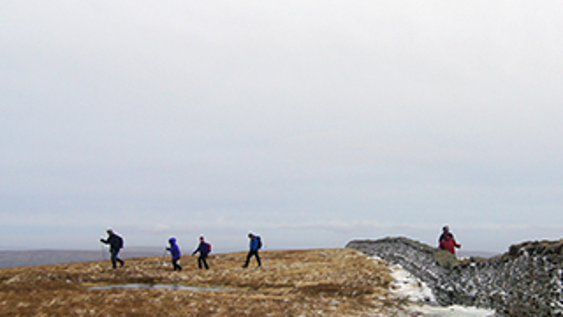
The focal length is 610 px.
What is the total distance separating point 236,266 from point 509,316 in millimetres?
17491

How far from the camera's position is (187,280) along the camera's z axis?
81.1 feet

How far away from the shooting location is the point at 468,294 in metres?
19.7

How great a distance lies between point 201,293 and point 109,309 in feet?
12.9

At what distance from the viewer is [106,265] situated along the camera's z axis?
1314 inches

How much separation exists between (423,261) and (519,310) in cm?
1123

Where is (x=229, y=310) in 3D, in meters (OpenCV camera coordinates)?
(-1.17, 3.84, 15.57)

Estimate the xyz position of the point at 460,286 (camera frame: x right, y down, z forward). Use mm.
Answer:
(6417, 4629, 20727)

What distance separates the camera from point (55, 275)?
28.1m

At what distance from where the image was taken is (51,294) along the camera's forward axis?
62.4 feet

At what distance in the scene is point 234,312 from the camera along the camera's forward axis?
15288 millimetres

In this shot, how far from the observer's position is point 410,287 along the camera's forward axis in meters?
21.8

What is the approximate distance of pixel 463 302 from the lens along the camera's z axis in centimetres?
2006

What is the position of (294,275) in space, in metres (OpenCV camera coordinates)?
(0.68, 4.86, 25.08)

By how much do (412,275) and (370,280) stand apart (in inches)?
132

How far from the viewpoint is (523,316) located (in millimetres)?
14593
